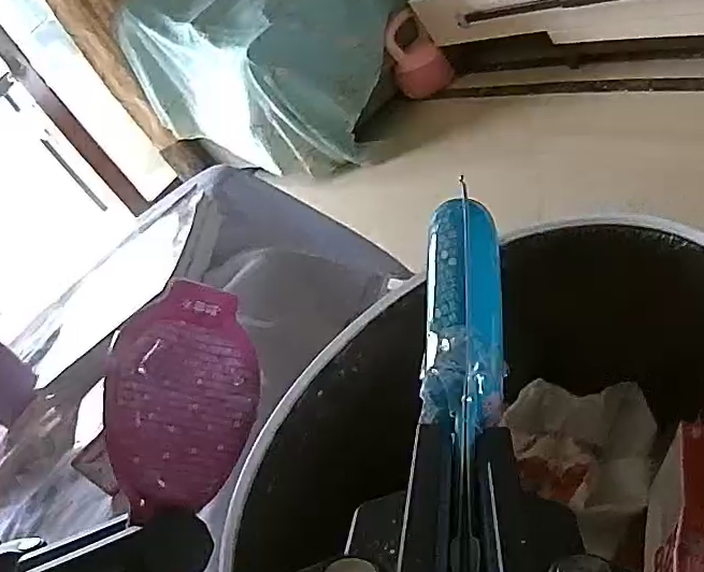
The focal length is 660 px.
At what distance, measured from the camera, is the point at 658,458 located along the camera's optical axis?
8.59 inches

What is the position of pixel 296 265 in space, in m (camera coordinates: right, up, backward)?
(-0.036, 0.013, -0.423)

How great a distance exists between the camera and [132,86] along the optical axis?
2.033 meters

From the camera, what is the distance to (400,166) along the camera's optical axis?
1469 mm

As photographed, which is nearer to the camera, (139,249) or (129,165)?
(139,249)

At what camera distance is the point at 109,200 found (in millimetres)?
2363

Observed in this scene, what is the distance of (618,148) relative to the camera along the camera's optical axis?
102.8cm

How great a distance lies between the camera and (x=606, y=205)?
3.111 ft

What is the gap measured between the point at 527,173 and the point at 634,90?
269 millimetres

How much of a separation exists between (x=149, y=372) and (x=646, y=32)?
120.5cm

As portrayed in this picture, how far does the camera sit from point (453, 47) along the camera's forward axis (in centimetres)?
158.0

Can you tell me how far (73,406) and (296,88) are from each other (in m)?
1.227

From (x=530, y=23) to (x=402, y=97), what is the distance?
0.473 meters

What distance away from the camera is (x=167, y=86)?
192.7 centimetres

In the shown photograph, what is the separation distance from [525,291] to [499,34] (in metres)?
1.339

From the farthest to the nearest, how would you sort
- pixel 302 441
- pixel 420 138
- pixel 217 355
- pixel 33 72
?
1. pixel 33 72
2. pixel 420 138
3. pixel 302 441
4. pixel 217 355

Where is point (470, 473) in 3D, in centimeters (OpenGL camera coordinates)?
(1.8, -2.9, -9.9)

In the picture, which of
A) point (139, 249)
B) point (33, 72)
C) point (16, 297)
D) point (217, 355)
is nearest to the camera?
point (217, 355)

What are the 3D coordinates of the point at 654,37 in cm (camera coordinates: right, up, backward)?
(56.1, 47.6, -110.1)

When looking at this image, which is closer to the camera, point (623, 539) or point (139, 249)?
point (623, 539)

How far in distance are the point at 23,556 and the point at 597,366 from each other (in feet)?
0.670

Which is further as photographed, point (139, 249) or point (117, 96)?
point (117, 96)

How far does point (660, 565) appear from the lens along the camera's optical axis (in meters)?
0.171
